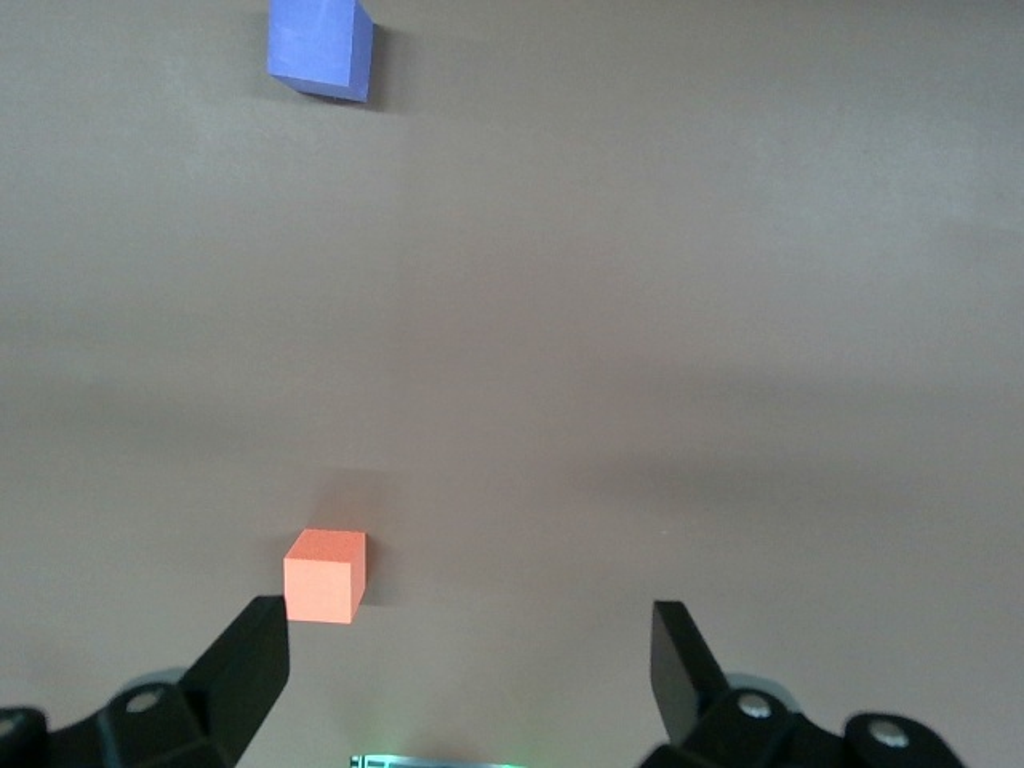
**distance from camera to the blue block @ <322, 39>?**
0.441 meters

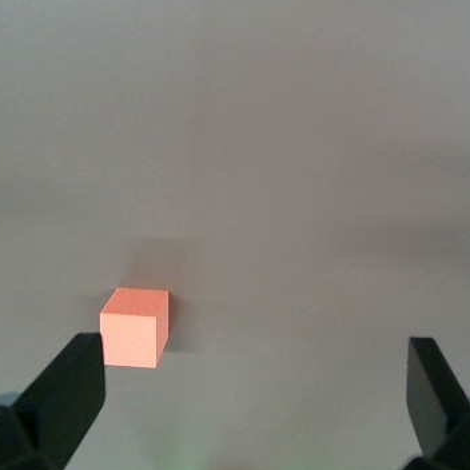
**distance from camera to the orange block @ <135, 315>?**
0.551 meters

